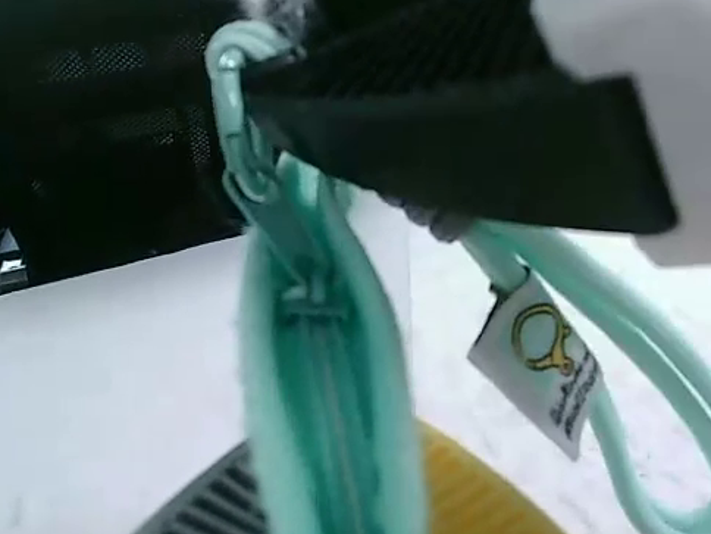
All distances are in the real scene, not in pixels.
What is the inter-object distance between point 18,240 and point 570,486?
57.4 cm

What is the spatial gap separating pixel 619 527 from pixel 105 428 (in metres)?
0.276

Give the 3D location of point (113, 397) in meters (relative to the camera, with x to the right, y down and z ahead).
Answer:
(-0.143, 0.078, 0.401)

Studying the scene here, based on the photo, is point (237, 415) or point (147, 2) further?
point (147, 2)

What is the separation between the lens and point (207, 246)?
538mm

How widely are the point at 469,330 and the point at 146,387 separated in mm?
202

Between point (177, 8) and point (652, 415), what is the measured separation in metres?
0.464

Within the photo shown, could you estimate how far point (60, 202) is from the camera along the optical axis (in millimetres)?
661

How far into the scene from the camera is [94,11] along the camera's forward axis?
526 millimetres

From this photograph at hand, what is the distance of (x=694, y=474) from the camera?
12.51 inches

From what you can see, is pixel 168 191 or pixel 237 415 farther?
pixel 168 191

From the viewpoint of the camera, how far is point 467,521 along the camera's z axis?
0.318 feet

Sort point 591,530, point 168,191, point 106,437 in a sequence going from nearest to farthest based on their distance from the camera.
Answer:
point 591,530 → point 106,437 → point 168,191

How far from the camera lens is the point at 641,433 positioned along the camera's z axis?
34.2 cm

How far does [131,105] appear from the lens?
24.22 inches

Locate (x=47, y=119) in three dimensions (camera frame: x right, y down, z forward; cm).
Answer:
(-26.7, -12.7, 59.9)

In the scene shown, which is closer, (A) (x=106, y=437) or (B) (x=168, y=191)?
(A) (x=106, y=437)

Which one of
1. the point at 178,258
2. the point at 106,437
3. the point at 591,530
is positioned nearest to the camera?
the point at 591,530

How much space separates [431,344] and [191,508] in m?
0.330

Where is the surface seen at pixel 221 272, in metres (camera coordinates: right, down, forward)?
(-0.100, 0.005, 0.502)

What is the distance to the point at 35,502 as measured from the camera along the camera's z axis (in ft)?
1.122

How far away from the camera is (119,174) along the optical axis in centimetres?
65.8

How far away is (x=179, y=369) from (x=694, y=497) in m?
0.293
